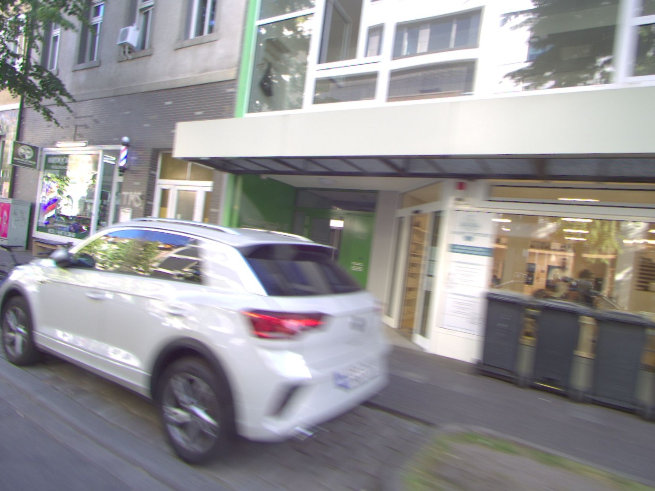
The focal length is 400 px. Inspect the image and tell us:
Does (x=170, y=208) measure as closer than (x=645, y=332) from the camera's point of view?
No

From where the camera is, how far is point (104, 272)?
3332 mm

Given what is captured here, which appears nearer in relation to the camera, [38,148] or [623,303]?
[623,303]

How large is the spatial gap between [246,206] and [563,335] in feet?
19.9

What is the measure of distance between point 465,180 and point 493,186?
0.40m

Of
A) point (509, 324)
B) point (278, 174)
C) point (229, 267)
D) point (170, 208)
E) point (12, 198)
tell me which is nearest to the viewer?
point (229, 267)

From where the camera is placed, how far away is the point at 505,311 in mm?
4915

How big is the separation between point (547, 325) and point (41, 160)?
47.5 feet

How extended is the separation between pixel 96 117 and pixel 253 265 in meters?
10.9

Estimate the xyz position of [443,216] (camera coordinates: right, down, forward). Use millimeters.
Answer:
(1845, -444, 6439)

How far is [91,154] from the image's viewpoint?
11.3m

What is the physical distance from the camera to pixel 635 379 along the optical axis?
427 cm

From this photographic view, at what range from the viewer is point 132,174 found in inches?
402

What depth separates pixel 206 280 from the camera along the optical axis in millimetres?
2789

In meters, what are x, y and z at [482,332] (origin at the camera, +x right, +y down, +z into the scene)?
(2.16, 1.17, 5.56)

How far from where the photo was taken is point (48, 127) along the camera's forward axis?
12.7 m

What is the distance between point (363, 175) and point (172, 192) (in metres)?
5.38

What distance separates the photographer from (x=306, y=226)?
956 cm

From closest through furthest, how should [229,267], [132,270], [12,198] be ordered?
[229,267], [132,270], [12,198]

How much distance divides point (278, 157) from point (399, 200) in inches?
128

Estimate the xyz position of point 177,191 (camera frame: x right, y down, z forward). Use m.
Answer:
(-3.59, -1.25, 9.77)

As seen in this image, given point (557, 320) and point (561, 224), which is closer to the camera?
point (557, 320)

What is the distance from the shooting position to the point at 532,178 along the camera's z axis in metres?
5.25
